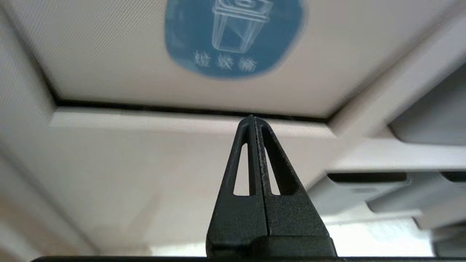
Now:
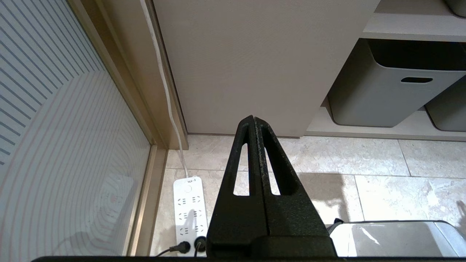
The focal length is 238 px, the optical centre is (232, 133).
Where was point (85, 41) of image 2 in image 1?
out of view
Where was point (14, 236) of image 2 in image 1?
out of view
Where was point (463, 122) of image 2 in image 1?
[395, 207]
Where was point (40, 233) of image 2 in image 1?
out of view
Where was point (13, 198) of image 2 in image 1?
out of view
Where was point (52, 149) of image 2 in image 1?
out of view
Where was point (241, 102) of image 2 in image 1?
[172, 234]
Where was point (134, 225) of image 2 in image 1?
out of view
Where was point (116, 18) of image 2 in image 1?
out of view
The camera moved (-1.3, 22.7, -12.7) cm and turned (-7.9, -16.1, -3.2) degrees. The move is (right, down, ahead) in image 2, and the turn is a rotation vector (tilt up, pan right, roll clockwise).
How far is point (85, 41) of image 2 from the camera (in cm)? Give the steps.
Match in image 1: out of view, so can't triangulate
Estimated depth ≈ 35.7 cm
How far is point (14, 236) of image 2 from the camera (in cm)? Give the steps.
Match in image 1: out of view, so can't triangulate
Estimated depth ≈ 25.8 cm
